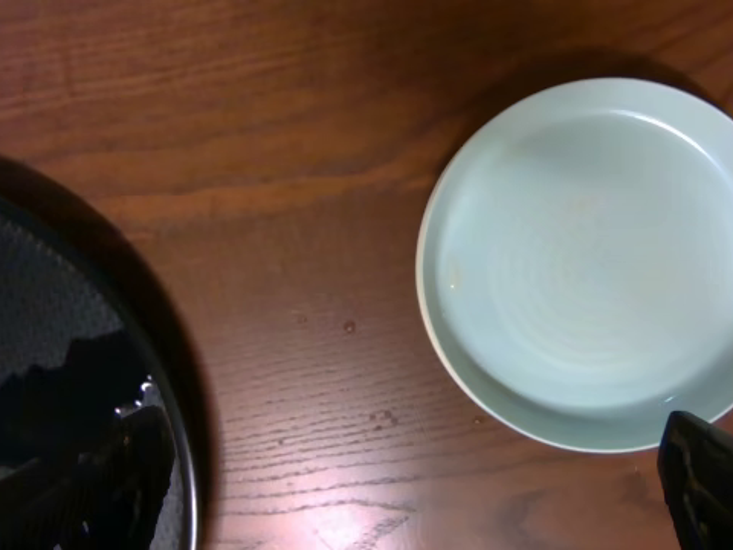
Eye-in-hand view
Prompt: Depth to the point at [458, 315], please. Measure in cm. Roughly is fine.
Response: 27

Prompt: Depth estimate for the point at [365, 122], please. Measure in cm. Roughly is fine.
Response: 27

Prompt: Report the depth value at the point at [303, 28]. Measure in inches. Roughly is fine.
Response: 11

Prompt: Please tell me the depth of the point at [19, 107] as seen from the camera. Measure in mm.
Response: 288

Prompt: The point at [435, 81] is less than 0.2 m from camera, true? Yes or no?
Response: No

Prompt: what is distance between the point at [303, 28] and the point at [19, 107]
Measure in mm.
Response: 163

